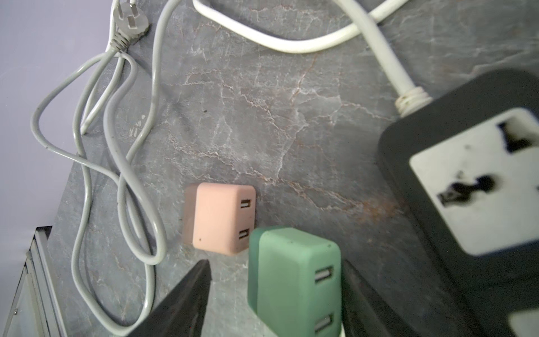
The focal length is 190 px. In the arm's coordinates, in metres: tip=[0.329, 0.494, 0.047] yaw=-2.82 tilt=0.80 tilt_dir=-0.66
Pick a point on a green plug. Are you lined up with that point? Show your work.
Green plug: at (294, 280)
Going straight down, the gripper lands at: (269, 270)
Offset right in the image ~ 0.018 m
Offset up in the image ~ 0.003 m
Image right, in the arm's axes = (cos(yaw), sin(yaw)) = (cos(-2.82), sin(-2.82)) = (-0.949, -0.316)
Image up, in the arm's axes = (-sin(yaw), cos(yaw)) = (0.316, -0.949)
Move = offset right * image right + offset up * image up = 0.018 * (-0.949, -0.316) + 0.003 * (0.316, -0.949) = (-0.016, -0.009) m
Goal = tip + move = (0.329, 0.494) + (-0.016, -0.009) = (0.313, 0.485) m
Distance to move = sqrt((-0.016)**2 + (-0.009)**2) = 0.018 m
Lined up (within 0.02 m)? 0.018 < 0.02, so yes
